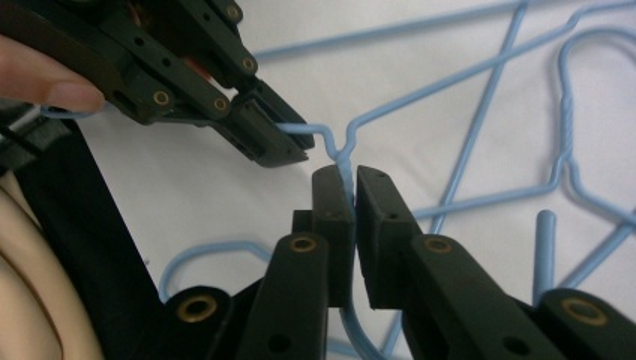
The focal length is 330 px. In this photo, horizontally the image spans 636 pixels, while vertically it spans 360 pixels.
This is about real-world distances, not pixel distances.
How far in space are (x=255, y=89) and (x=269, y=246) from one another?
0.291 feet

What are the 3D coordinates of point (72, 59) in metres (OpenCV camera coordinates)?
(-0.081, -0.040, 0.108)

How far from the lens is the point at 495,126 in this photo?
18.5 cm

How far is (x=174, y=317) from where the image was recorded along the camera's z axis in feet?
0.17

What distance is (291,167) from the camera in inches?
7.73

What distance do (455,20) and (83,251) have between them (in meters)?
0.32

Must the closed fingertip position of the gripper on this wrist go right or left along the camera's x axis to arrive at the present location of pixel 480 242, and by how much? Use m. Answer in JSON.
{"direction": "right", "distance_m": 0.076}

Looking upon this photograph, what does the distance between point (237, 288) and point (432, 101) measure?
157mm

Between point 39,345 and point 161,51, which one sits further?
point 39,345

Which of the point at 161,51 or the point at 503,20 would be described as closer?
the point at 161,51

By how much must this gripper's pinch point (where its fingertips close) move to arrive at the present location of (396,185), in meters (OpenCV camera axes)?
(0.036, -0.003, 0.072)

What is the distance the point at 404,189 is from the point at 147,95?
0.13 metres

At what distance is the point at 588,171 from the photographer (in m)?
0.17

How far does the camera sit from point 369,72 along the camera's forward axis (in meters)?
0.21

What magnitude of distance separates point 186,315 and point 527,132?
19.5 cm

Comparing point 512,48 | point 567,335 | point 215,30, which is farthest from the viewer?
point 512,48

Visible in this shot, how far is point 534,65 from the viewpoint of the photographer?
0.629ft

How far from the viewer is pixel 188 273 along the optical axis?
0.19 meters

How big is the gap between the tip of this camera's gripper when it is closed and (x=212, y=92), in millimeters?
66

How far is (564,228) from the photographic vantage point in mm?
165

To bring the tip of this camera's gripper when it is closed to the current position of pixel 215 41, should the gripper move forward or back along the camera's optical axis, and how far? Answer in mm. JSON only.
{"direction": "forward", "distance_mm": 20}

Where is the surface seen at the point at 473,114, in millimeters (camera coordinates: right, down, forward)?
(91, -38, 189)

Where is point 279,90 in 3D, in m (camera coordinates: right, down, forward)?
(-0.025, -0.058, 0.212)

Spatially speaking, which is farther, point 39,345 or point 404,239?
point 39,345

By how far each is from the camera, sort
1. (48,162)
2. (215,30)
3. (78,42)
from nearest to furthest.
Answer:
1. (78,42)
2. (215,30)
3. (48,162)

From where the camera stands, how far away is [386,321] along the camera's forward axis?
0.540ft
